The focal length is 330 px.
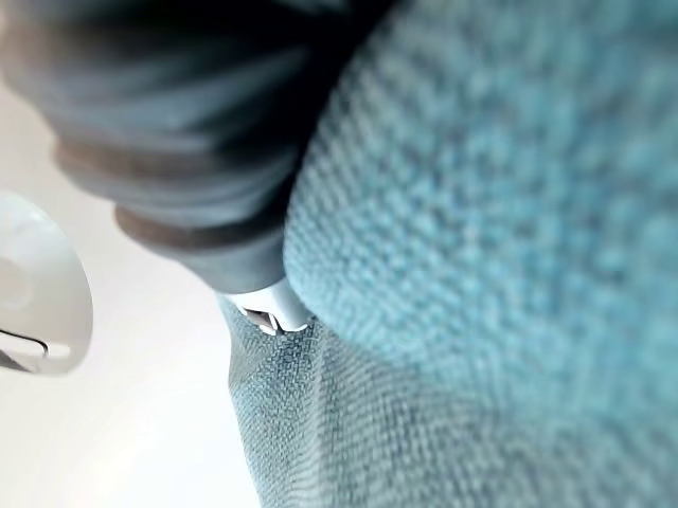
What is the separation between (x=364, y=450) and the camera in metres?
0.078

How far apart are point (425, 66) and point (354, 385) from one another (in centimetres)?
6.7

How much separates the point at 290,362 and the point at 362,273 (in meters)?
0.051

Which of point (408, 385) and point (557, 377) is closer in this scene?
point (557, 377)

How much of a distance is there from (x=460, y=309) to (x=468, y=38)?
0.039 meters

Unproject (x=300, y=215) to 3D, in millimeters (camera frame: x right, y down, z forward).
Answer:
(-5, -11, 67)

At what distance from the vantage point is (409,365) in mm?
69

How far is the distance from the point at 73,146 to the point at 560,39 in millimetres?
78

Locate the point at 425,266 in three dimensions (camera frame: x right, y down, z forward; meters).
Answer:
(0.017, -0.001, 0.055)

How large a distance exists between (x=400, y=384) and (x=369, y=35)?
6.4cm

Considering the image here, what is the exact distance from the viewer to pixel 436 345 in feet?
0.203

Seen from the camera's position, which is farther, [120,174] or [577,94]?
[120,174]

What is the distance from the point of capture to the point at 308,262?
0.072 m

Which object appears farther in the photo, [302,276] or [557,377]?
[302,276]

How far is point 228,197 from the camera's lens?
6.2 centimetres

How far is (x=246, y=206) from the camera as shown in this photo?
0.066 m

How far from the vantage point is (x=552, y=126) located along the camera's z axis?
0.138 feet

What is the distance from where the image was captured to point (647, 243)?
0.039m

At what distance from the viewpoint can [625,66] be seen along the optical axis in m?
0.037

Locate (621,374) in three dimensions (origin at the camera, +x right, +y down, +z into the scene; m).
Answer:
(0.039, 0.014, 0.043)

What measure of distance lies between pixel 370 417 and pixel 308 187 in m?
0.054
